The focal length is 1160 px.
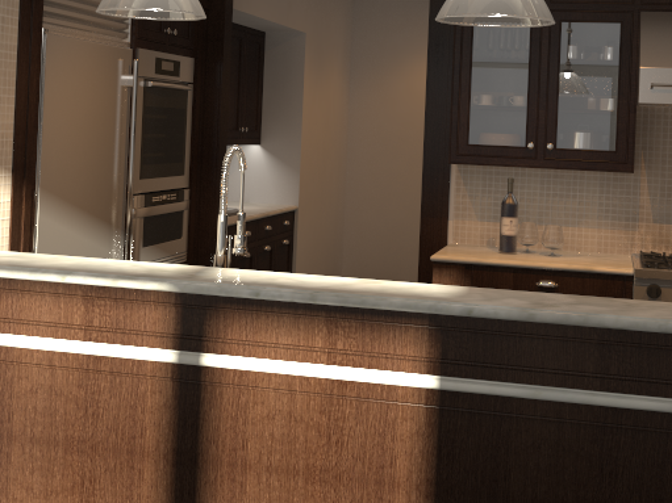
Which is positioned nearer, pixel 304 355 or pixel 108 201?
pixel 304 355

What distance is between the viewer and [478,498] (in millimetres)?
2930

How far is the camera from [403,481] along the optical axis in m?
2.97

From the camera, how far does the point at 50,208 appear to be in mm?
4750

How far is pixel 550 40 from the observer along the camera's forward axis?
5699mm

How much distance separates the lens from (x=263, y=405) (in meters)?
3.03

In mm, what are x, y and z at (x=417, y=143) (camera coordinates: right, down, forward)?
(686, -908, 9754)

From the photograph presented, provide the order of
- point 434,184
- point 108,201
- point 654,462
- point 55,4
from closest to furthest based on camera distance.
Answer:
point 654,462, point 55,4, point 108,201, point 434,184

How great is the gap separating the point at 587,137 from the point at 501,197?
0.62 metres

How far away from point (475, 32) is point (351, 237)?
4.33m

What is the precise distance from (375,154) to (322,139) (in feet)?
3.06

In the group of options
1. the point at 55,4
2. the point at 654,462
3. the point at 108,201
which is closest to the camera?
the point at 654,462

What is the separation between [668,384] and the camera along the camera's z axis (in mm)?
2794

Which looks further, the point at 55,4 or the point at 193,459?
the point at 55,4

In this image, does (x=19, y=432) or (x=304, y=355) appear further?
(x=19, y=432)

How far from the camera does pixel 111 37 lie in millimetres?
5247

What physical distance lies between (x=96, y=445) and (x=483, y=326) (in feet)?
3.56

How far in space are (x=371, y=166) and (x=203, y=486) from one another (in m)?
6.93

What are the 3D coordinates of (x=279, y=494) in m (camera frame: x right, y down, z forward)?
(-0.15, 0.61, 3.05)

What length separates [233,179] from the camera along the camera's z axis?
28.0 ft

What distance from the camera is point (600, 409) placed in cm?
283

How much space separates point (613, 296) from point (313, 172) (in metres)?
3.74

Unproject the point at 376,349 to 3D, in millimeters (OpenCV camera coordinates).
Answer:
(101, 243, 2951)
